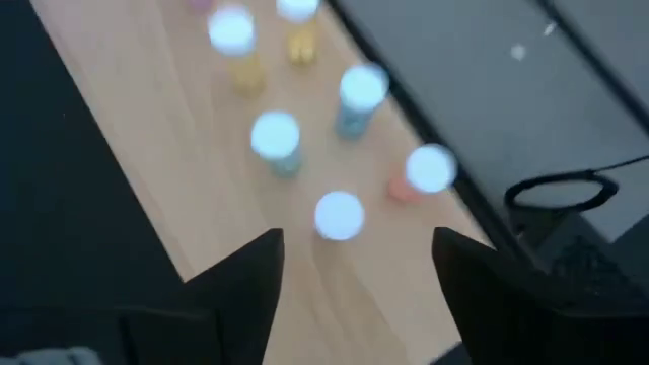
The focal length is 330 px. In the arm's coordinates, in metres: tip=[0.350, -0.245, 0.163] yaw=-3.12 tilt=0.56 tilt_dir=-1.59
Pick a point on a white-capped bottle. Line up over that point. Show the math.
White-capped bottle: pixel (340, 215)
Spot straight below the gripper: (342, 243)
Gap right in the image: about -0.001 m
Gap up in the image: about 0.015 m
Image right, in the arm's axes = (cos(yaw), sin(yaw)) = (cos(-3.12), sin(-3.12)) = (-1.000, -0.022)
Image up, in the arm's axes = (-sin(yaw), cos(yaw)) = (0.022, -1.000)
Move = gap right * image right + gap up * image up = -0.001 * (-1.000, -0.022) + 0.015 * (0.022, -1.000) = (0.001, -0.015) m
Goal = tip + move = (0.350, -0.245) + (0.001, -0.015) = (0.351, -0.260) m
Distance to move = sqrt(0.001^2 + (-0.015)^2) = 0.015 m
Lined up before the move (within 0.02 m)? 0.015 < 0.02, so yes
